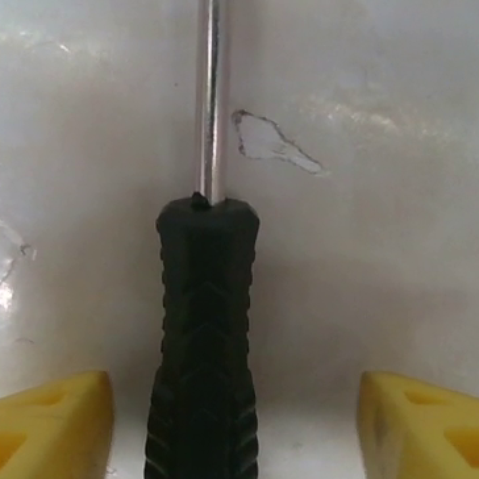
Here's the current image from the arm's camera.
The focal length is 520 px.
If this photo were flipped upside down, would the shaft at (211, 88) appear below the screwdriver at (201, 448)?
a. yes b. no
a
With pixel rows counted downward from the top edge, which has the smaller row number, the screwdriver at (201, 448) or the shaft at (211, 88)?
a. the screwdriver b. the shaft
b
